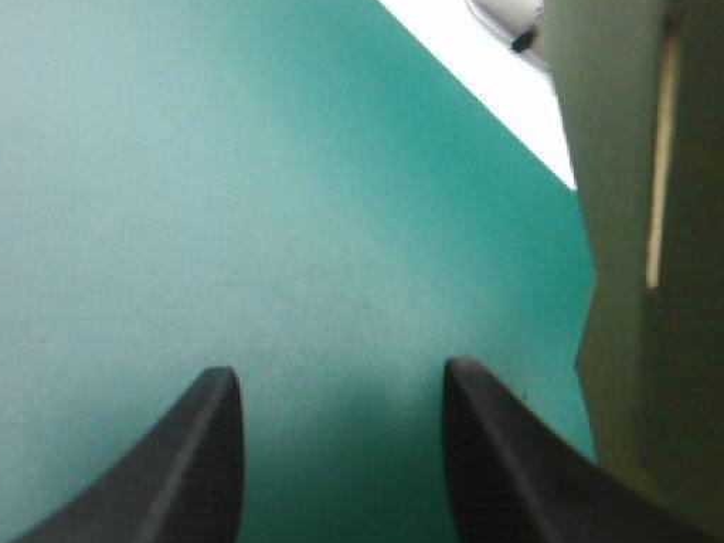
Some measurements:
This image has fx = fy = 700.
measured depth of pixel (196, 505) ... 9.0 cm
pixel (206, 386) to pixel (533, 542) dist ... 5.6 cm
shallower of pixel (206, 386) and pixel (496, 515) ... pixel (496, 515)
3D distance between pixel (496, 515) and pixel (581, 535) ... 2.1 cm
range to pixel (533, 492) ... 7.9 cm
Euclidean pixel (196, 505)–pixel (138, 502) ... 1.2 cm
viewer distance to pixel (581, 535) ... 7.0 cm
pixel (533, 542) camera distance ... 7.4 cm
